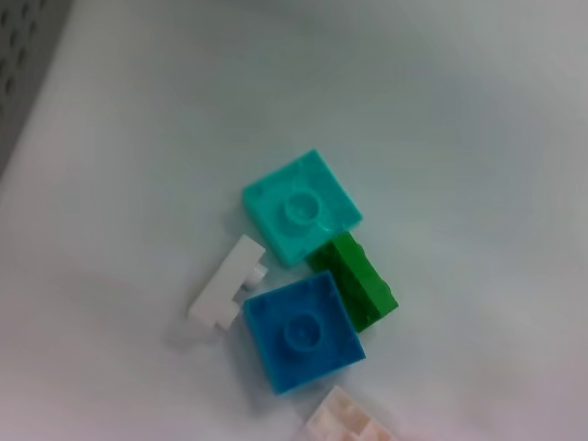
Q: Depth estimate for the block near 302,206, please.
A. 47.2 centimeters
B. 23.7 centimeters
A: B
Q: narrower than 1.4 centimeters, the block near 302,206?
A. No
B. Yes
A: A
